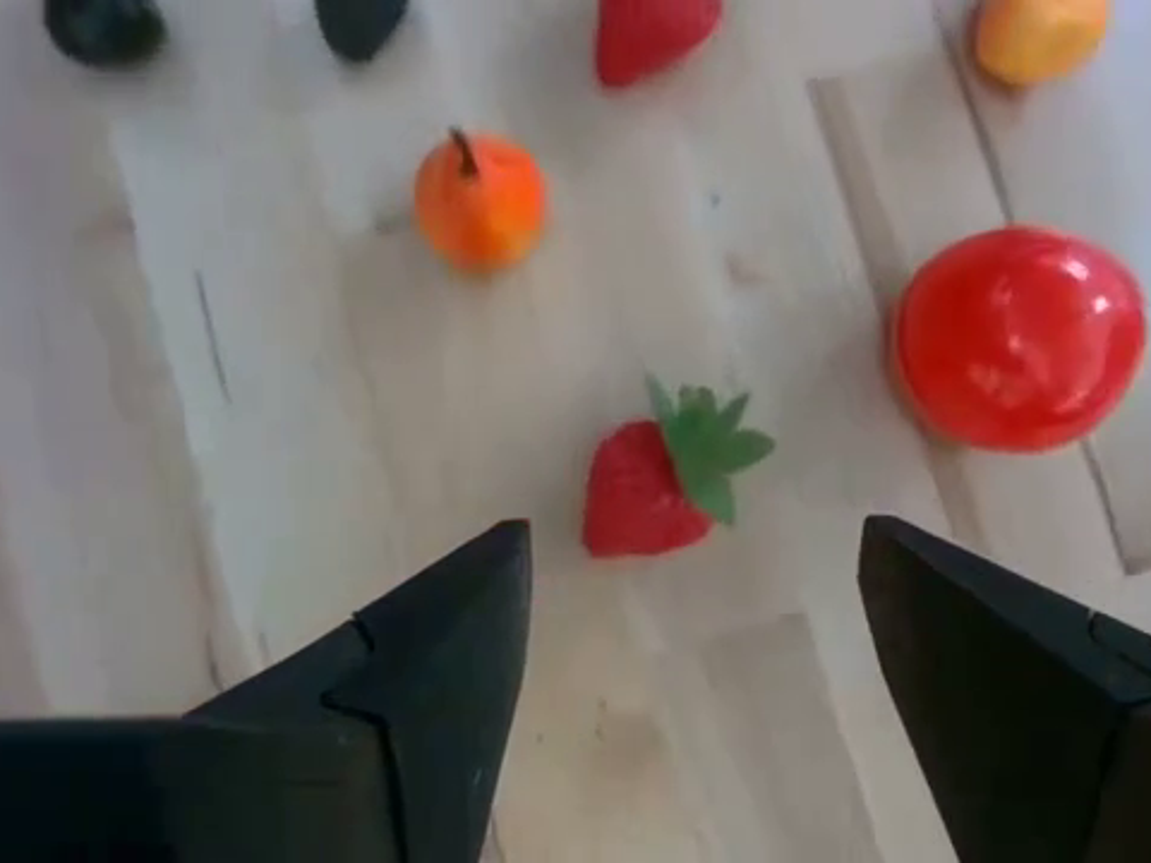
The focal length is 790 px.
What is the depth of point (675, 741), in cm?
19.3
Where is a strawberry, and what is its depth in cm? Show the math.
Location: (663, 39)
Opposite edges: (598, 44), (698, 44)
Size in pixels = 698 - 598 = 100 px
Real size ≈ 2.5 cm
Distance = focal length × real size / size in pixels = 790 × 2.5 / 100 = 19.8 cm
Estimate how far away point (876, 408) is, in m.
0.21
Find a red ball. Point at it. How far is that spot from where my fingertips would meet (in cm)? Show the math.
Where the fingertips would meet: pixel (716, 559), depth ≈ 10.9 cm
Red ball: pixel (1020, 310), depth ≈ 16.9 cm
Forward = object depth - fingertip depth = 16.9 - 10.9 = 6.0 cm
Right of the fingertips ≈ 7.2 cm
Down from the fingertips ≈ -4.4 cm
Total distance = √(forward² + right² + down²) = √(6.0² + 7.2² + (-4.4)²) = 10.4 cm
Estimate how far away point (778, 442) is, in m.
0.20
